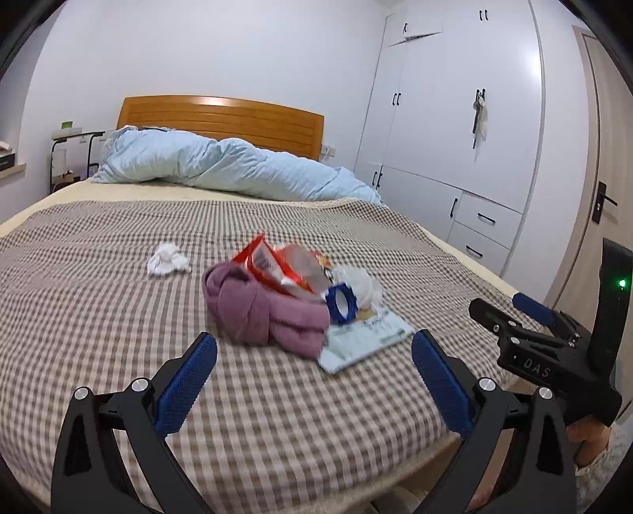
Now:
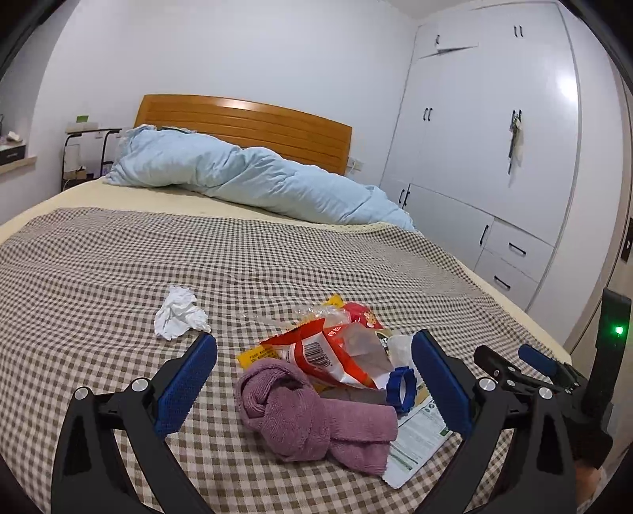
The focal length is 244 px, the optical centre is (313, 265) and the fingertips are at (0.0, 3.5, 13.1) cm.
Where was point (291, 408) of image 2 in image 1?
[238, 288]
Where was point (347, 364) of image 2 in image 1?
[288, 272]
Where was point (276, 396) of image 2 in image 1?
[229, 282]
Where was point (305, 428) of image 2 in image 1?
[248, 301]
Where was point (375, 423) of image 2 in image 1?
[310, 315]
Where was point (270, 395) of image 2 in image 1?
[224, 282]
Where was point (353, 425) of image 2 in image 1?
[290, 311]
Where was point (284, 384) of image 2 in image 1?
[235, 277]
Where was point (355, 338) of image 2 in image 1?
[298, 259]
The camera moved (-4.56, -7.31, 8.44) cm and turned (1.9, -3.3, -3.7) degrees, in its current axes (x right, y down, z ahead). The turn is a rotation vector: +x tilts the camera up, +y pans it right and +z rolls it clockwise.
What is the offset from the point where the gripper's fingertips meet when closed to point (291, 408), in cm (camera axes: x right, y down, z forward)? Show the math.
In image 1: (238, 288)
Lens distortion: too large to triangulate
Estimated depth ~ 14.9 cm
Right of the camera ~ -1.5 cm
Down from the camera ~ 9.9 cm
Offset = (right, down, depth) - fingertips = (-1.5, 9.9, 14.9) - (0.0, 3.5, 13.1) = (-1.5, 6.4, 1.8) cm
Is that point where the fingertips would close? no
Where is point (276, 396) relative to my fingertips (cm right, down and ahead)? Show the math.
In image 1: (229, 282)
Lens distortion: too large to triangulate
Estimated depth ~ 15.4 cm
Right of the camera ~ -2.6 cm
Down from the camera ~ 9.2 cm
Offset = (right, down, depth) - fingertips = (-2.6, 9.2, 15.4) - (0.0, 3.5, 13.1) = (-2.6, 5.7, 2.3) cm
Is that point where the fingertips would close? no
